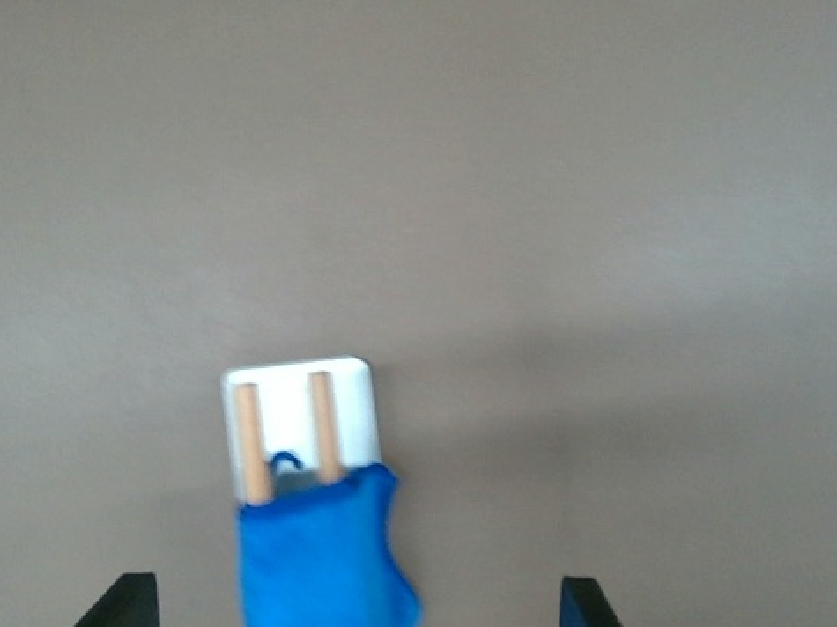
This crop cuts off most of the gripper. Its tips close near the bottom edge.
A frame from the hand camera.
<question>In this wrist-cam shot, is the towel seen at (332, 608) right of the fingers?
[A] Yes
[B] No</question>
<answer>B</answer>
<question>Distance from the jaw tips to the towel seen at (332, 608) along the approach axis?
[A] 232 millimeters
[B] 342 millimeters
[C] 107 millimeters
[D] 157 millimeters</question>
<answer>A</answer>
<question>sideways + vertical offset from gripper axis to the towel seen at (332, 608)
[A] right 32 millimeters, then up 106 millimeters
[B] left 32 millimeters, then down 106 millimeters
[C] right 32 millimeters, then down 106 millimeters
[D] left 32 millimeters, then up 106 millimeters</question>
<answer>B</answer>
